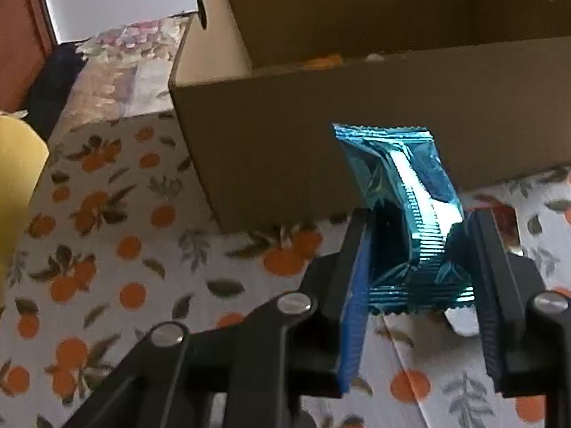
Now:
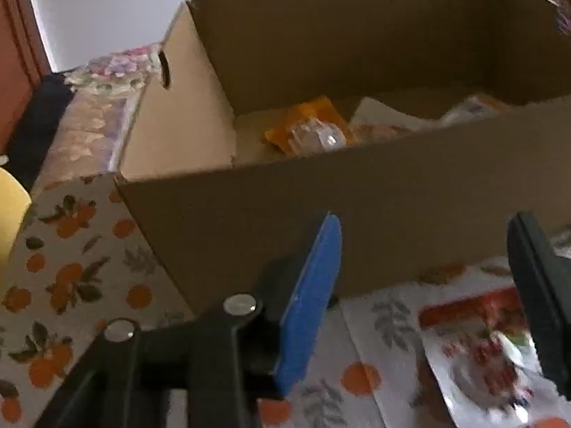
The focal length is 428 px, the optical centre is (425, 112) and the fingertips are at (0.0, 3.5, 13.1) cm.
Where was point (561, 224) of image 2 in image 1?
[545, 164]
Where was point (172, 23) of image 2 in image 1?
out of view
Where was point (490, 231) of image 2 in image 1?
[480, 157]
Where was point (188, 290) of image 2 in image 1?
[214, 196]
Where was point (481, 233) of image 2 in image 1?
[472, 158]
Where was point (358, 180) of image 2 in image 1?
[369, 92]
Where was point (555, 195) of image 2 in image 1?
[540, 135]
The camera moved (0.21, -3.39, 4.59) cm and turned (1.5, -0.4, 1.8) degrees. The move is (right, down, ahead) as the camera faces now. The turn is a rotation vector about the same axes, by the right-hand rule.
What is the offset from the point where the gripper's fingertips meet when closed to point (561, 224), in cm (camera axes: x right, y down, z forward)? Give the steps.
Match in image 1: (545, 164)
Lens distortion: too large to triangulate
Depth by eye ≈ 28.5 cm
Right of the camera ≈ 9.6 cm
Down from the camera ≈ 7.9 cm
From the fingertips = (right, down, depth) - fingertips = (9.6, 7.9, 28.5) - (0.0, 3.5, 13.1) = (9.6, 4.4, 15.4) cm
Between the fingers? no
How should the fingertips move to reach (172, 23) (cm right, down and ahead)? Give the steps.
Match in image 1: out of view, so can't triangulate
Depth by eye ≈ 27.9 cm
Right of the camera ≈ -19.2 cm
Down from the camera ≈ -6.7 cm
From the fingertips = (right, down, depth) - fingertips = (-19.2, -6.7, 27.9) - (0.0, 3.5, 13.1) = (-19.2, -10.2, 14.8) cm
Between the fingers? no
